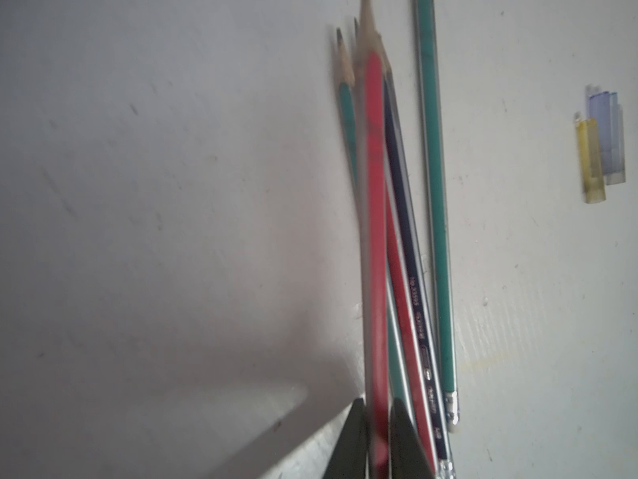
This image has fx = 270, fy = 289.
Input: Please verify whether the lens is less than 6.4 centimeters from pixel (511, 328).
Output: No.
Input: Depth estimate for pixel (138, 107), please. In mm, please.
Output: Roughly 84 millimeters.
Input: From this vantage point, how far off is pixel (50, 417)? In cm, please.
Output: Roughly 7.7 centimeters.
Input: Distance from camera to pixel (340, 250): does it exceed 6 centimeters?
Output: Yes.
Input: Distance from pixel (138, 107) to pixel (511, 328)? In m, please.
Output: Roughly 0.178 meters.
